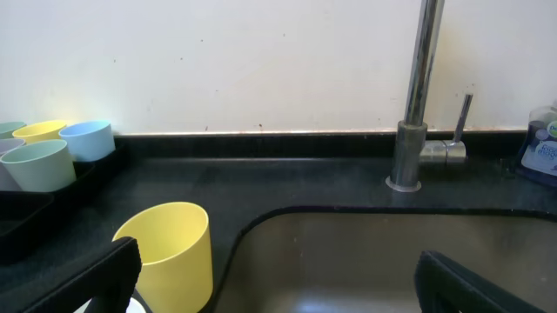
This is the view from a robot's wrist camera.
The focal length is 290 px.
Work out how far the tap seen at [418, 103] is from the camera's viewpoint. -> Around 35.8 cm
Which is closer to where the photo was taken from, pixel [351, 247] or pixel [194, 127]? -> Pixel [351, 247]
Say the depth of pixel [187, 46]. -> Around 45.9 cm
Estimate how far from the lens pixel [379, 225] is. -> Around 34.8 cm
